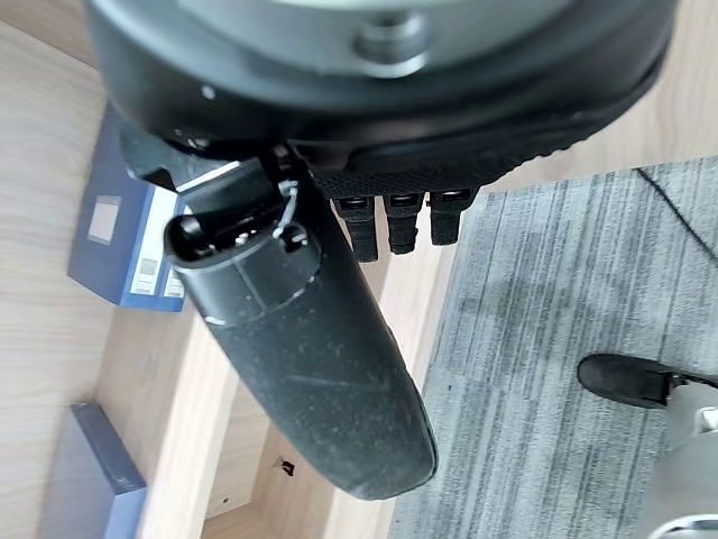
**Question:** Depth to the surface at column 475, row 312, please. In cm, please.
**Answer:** 66.0 cm

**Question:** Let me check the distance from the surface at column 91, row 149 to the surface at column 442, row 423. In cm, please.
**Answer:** 72.7 cm

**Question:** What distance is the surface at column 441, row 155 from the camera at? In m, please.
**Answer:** 0.063 m

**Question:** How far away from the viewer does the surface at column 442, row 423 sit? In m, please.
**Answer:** 0.663 m

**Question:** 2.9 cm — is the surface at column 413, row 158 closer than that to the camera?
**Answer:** No

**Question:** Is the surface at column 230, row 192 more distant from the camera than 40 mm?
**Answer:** Yes

